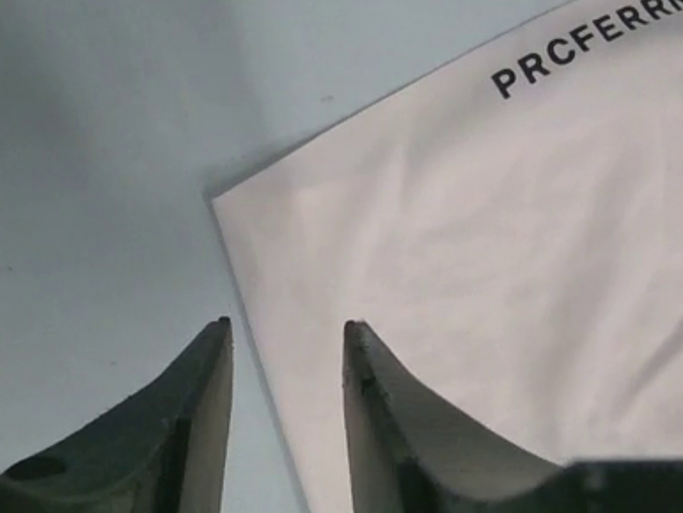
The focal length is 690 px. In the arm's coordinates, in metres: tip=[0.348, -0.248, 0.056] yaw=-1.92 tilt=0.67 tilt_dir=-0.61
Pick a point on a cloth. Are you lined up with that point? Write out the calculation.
Cloth: at (593, 224)
Spot straight below the gripper: (255, 269)
Gap right in the image ≈ 0.103 m
Gap up in the image ≈ 0.008 m
Image right, in the arm's axes = (cos(yaw), sin(yaw)) = (cos(-1.92), sin(-1.92)) = (-0.342, -0.940)
Image up, in the arm's axes = (-sin(yaw), cos(yaw)) = (0.940, -0.342)
Move = gap right * image right + gap up * image up = 0.103 * (-0.342, -0.940) + 0.008 * (0.940, -0.342) = (-0.028, -0.100) m
Target = tip + move = (0.348, -0.248) + (-0.028, -0.100) = (0.320, -0.348) m
Distance to move = sqrt((-0.028)^2 + (-0.100)^2) = 0.104 m
Lined up (within 0.02 m)? 0.104 >= 0.02, so no
